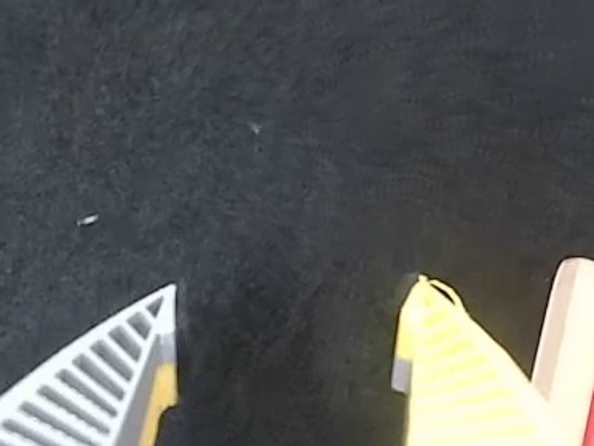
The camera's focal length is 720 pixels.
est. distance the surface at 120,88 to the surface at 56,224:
1.3 inches
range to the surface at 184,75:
6.3 inches
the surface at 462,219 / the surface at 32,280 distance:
3.8 inches
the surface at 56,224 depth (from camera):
5.8 inches
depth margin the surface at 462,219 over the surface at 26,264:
1.0 inches
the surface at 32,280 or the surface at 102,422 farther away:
The surface at 32,280
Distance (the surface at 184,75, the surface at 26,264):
2.1 inches
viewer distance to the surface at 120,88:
6.1 inches
